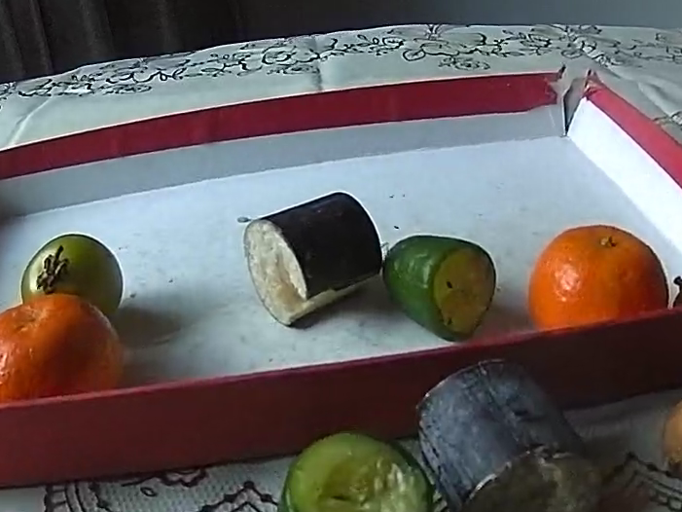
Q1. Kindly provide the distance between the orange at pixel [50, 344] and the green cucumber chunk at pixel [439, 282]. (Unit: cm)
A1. 11.1 centimeters.

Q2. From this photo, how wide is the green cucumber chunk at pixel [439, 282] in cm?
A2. 3.5 centimeters.

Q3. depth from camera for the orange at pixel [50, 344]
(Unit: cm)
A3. 18.9 centimeters.

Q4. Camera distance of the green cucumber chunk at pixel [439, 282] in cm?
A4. 20.5 centimeters.

